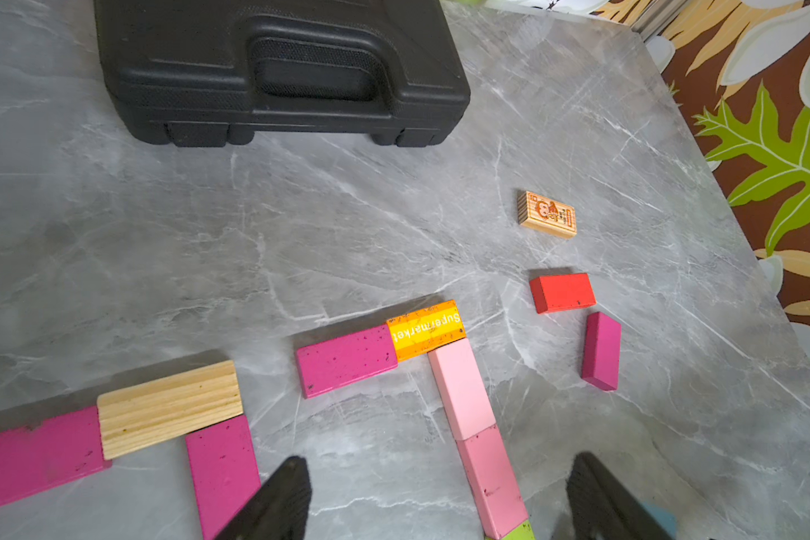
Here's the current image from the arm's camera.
Camera distance of the orange block at x=426, y=329?
26.9 cm.
From the wrist camera view, is the magenta block at x=345, y=361 on the gripper's left side? True or false?
True.
If the gripper moves 6 cm in the direction it points, is it still short of the magenta block at x=345, y=361, or not? True or false?
True.
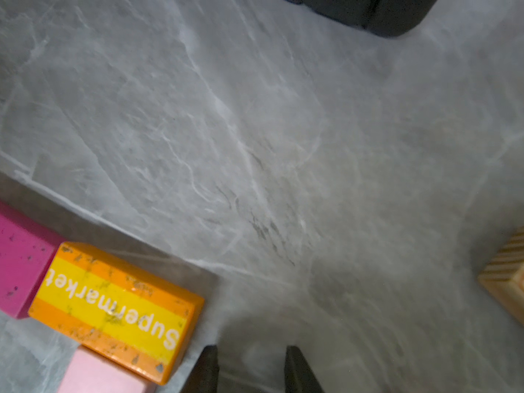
Camera distance of the orange block at x=116, y=309?
9.0 cm.
From the wrist camera view, is the orange block at x=116, y=309 on the gripper's left side? True or false?
True.
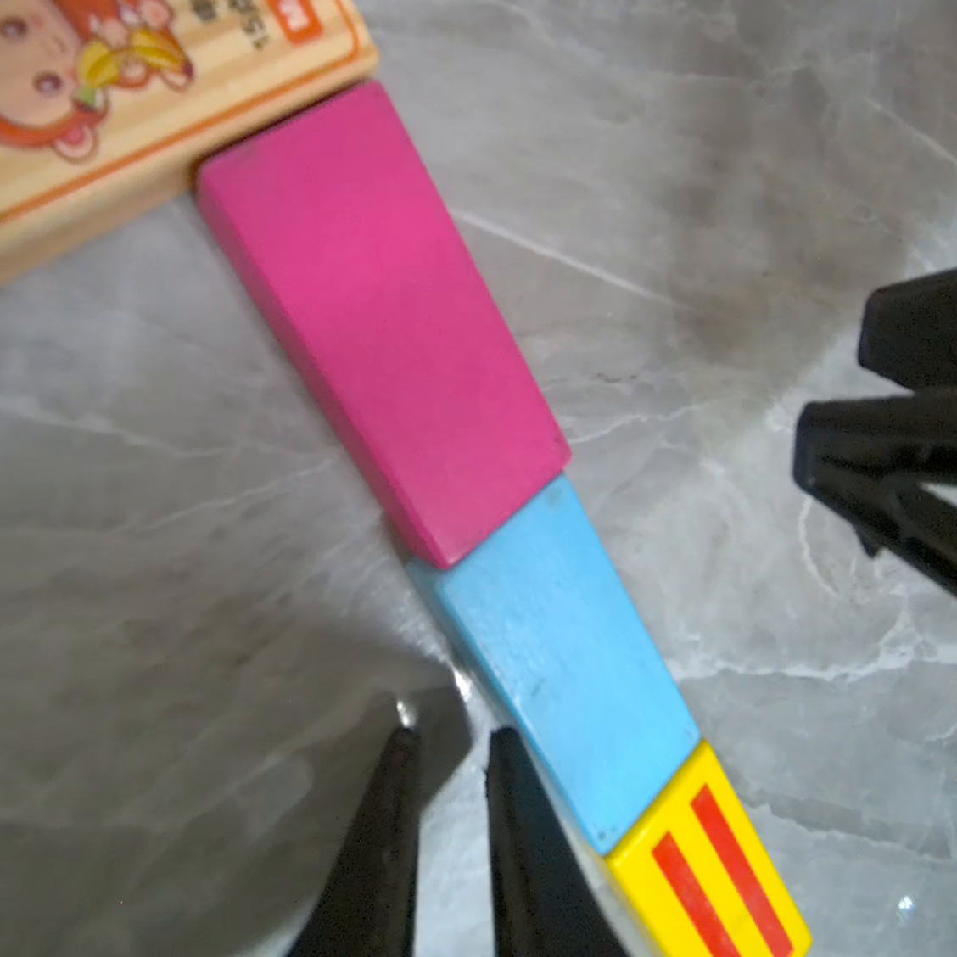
Camera distance of the yellow red-striped block at x=707, y=864?
10.8 cm.
From the wrist camera view, is the blue block at x=557, y=661 on the gripper's left side? True or false?
False.
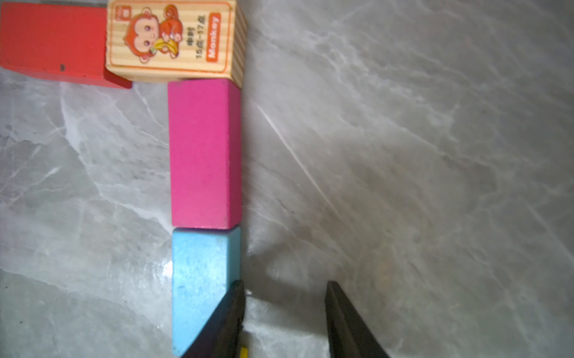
Camera distance of the blue block at x=201, y=272?
9.1 cm.
From the wrist camera view, is the blue block at x=201, y=272 on the gripper's left side? True or false?
True.
